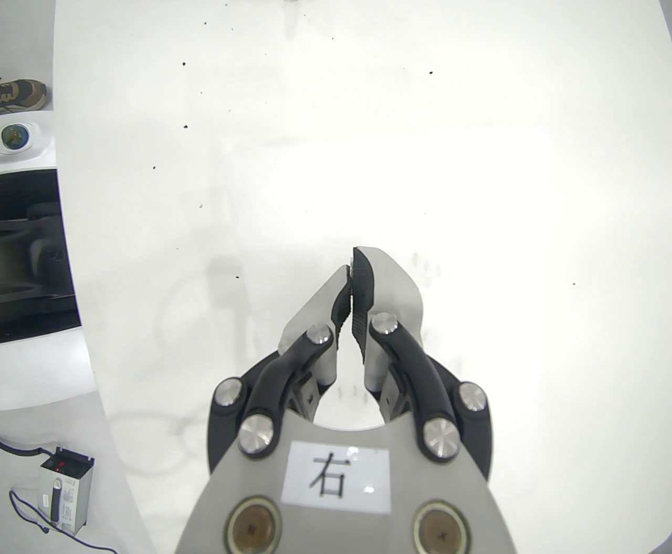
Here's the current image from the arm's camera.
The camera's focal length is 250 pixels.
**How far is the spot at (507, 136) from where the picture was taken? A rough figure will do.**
7 inches

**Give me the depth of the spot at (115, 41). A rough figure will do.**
6 inches

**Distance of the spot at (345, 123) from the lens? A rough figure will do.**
7 inches

